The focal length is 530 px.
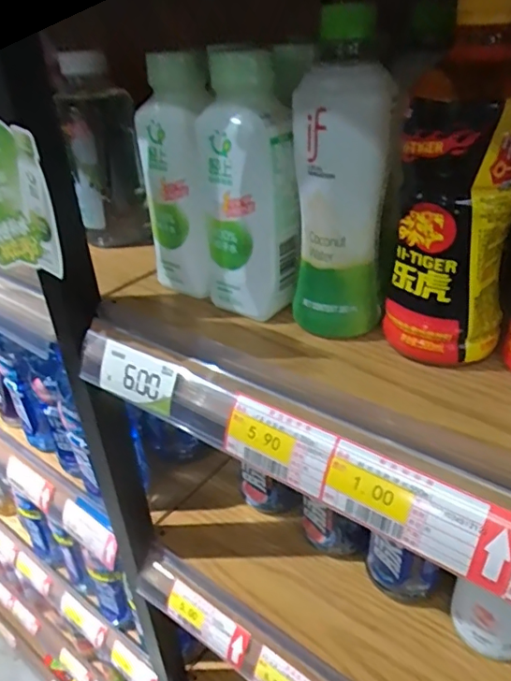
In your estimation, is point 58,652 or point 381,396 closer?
point 381,396

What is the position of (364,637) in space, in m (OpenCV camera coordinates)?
(0.093, 0.253, 0.455)

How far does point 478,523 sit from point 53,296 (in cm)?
35.7

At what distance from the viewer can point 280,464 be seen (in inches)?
11.80

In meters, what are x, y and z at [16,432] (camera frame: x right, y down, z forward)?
(-0.311, 0.120, 0.695)

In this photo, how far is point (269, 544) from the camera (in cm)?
54.0

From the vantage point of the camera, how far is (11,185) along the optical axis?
1.025 ft

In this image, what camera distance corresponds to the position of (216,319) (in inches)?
15.05

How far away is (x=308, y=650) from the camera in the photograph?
43.9cm

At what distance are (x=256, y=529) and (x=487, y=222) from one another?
1.321ft

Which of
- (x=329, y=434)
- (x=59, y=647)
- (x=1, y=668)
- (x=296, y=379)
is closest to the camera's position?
(x=329, y=434)

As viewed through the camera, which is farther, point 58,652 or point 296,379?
point 58,652

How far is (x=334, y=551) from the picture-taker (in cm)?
51.2

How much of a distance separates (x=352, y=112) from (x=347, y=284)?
0.10m

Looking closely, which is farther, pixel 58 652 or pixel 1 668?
pixel 1 668

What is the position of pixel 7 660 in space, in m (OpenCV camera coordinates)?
(-0.676, 0.876, 1.459)

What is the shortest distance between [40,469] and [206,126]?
1.658ft

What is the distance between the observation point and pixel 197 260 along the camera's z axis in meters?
0.39

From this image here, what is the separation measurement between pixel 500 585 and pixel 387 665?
0.26 m

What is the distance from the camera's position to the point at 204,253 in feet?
1.25

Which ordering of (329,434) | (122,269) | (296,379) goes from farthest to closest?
(122,269), (296,379), (329,434)

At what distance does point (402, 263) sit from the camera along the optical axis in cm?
31.1

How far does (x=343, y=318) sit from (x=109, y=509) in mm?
357
